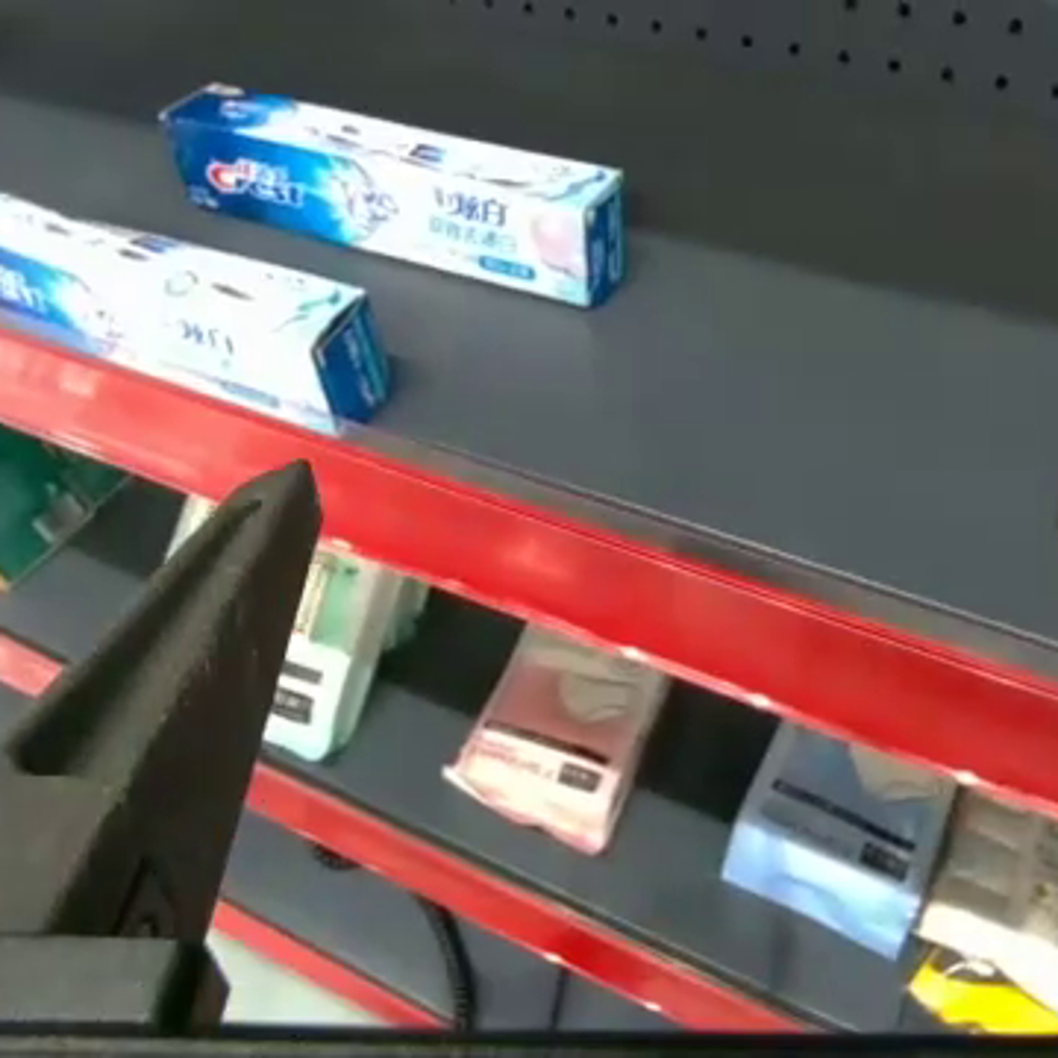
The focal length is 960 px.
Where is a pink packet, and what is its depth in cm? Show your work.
Pixel: (545, 765)
Edges: (490, 704), (635, 767)
Span in the image = √((635 − 490)² + (767 − 704)²) = 158 px
Actual span ≈ 10.9 cm
Depth = focal length × actual span / span in the image = 960 × 10.9 / 158 = 66.2 cm
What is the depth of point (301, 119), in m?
0.379
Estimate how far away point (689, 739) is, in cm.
67.1
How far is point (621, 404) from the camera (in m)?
0.312
